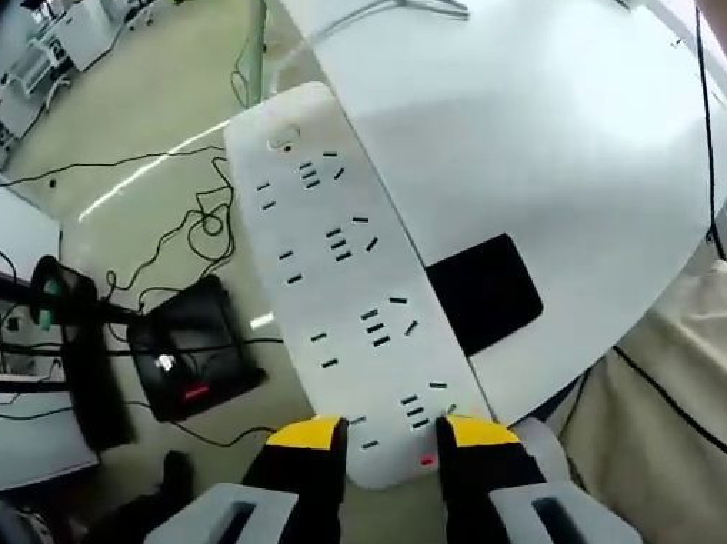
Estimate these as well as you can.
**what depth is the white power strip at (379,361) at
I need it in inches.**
5.0

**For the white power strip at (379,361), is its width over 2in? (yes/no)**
Yes

